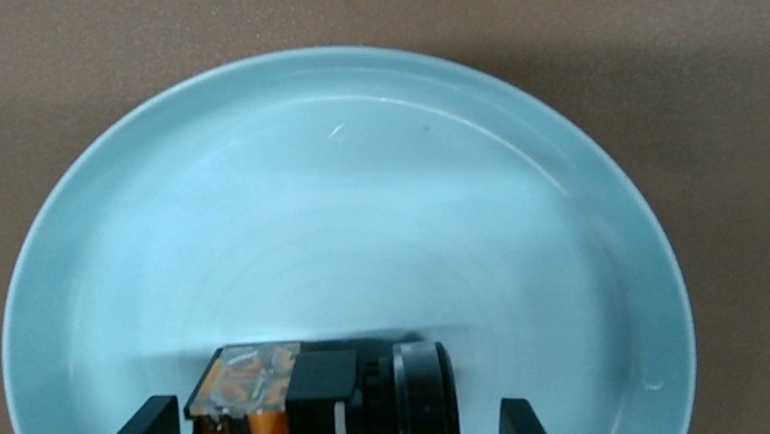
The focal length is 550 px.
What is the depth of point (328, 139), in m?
0.143
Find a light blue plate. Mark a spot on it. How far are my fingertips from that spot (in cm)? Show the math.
Where the fingertips would meet: pixel (339, 428), depth ≈ 16.4 cm
Light blue plate: pixel (327, 191), depth ≈ 14.7 cm
Forward = object depth − fingertip depth = 14.7 − 16.4 = -1.7 cm
Right of the fingertips ≈ -0.2 cm
Down from the fingertips ≈ -7.1 cm
Straight-line distance = √(forward² + right² + down²) = √((-1.7)² + (-0.2)² + (-7.1)²) = 7.3 cm
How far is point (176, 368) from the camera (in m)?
0.162
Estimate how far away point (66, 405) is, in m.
0.159
